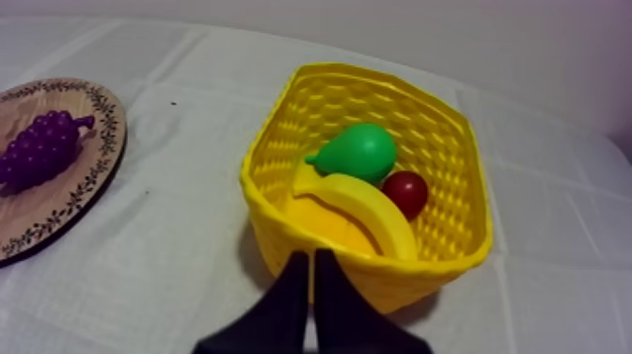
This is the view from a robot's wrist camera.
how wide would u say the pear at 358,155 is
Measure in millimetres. 72 millimetres
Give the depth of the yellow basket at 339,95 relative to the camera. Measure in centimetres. 36.7 centimetres
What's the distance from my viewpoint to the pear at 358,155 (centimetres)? 35.0 centimetres
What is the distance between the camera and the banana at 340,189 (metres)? 0.344 metres
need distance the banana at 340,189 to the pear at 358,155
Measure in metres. 0.037 metres
